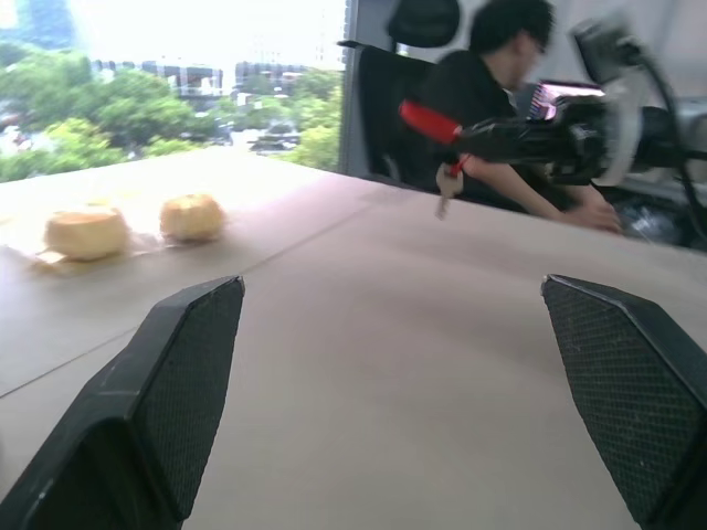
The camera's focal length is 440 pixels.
Relative to the camera, point (71, 265) sits at a depth of 37.9 cm.
The depth of point (612, 73) exceeds that of point (169, 336) by 23.3 cm.
Point (591, 318) lies at roughly 8.1 cm from the camera.
The distance between the lens and point (172, 318) is 7.1 cm.
The depth at point (108, 258) is 39.7 cm.
The direct distance between point (71, 265) and point (169, 336) works out to 38.2 cm.
